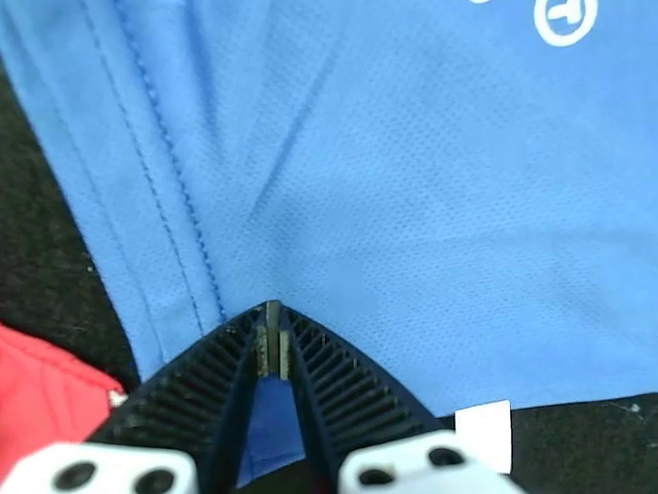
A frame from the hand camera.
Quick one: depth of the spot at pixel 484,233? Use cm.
approximately 13.8 centimetres
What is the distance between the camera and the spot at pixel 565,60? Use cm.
approximately 12.1 centimetres
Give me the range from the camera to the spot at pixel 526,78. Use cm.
approximately 12.3 centimetres
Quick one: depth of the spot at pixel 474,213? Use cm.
approximately 13.7 centimetres
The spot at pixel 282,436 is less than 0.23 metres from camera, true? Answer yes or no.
yes
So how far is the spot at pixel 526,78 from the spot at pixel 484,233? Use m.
approximately 0.043 metres
